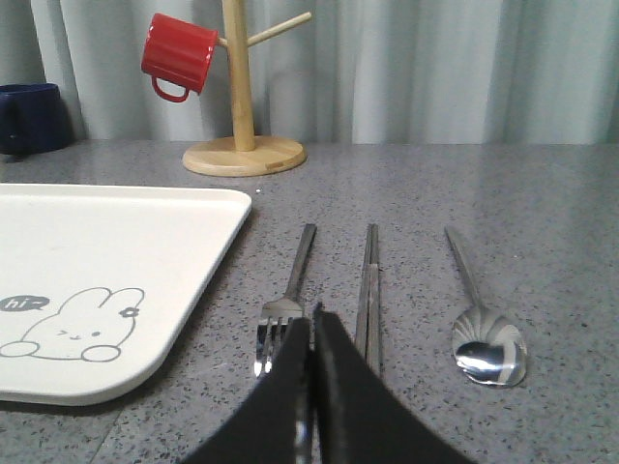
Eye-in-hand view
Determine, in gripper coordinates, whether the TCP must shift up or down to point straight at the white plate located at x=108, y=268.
Down.
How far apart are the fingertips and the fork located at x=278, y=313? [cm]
14.7 cm.
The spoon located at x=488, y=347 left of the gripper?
No.
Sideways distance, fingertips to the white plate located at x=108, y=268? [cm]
Left 14.5 cm.
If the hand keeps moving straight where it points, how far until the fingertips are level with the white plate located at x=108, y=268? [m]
0.207 m.
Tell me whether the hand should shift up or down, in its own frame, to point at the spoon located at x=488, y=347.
Down.
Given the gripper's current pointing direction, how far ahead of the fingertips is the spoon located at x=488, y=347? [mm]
114 mm.
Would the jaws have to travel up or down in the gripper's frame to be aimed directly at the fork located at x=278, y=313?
Down.
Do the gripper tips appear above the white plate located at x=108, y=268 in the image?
No.
